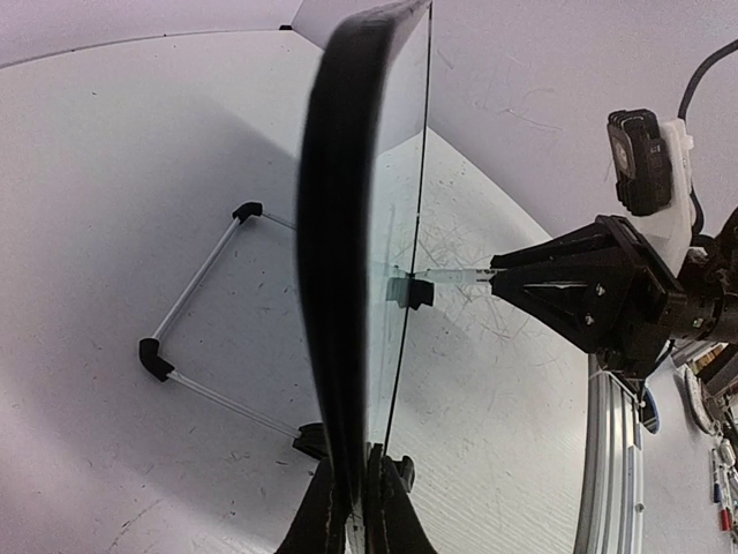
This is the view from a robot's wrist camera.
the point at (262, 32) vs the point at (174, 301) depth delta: 361 millimetres
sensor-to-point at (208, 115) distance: 359 millimetres
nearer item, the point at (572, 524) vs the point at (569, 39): the point at (572, 524)
